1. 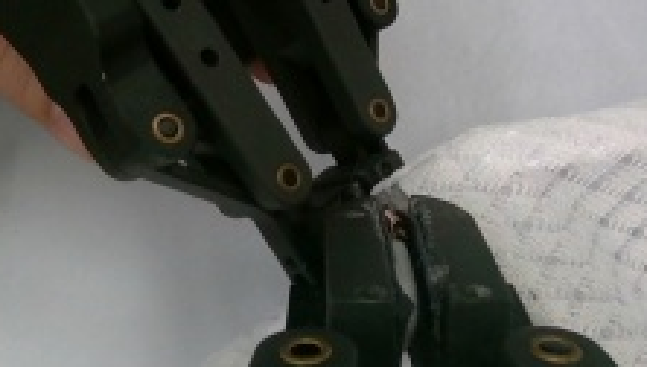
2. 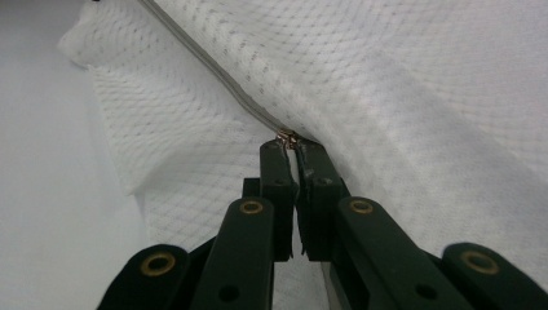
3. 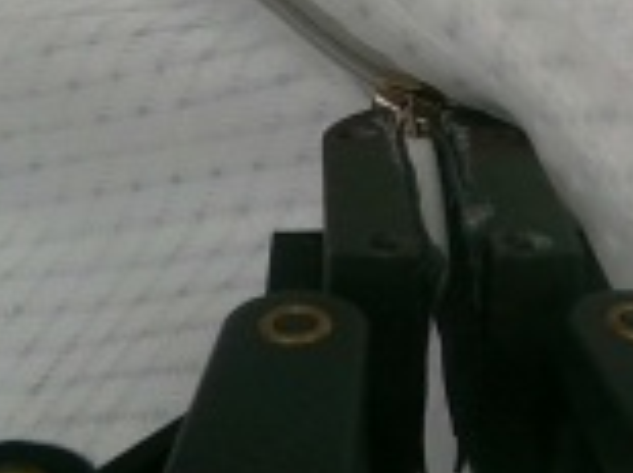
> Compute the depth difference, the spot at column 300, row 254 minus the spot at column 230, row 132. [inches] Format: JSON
{"estimate_in": -1.7}
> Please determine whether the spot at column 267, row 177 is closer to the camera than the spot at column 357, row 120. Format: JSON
{"estimate": false}
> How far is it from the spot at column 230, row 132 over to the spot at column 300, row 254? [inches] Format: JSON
{"estimate_in": 1.9}
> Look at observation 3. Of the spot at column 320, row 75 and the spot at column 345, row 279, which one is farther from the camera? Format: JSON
{"estimate": "spot at column 320, row 75"}
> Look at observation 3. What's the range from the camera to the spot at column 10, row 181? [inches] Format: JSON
{"estimate_in": 5.7}
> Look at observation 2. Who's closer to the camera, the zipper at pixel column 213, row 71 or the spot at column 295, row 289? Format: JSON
{"estimate": "spot at column 295, row 289"}
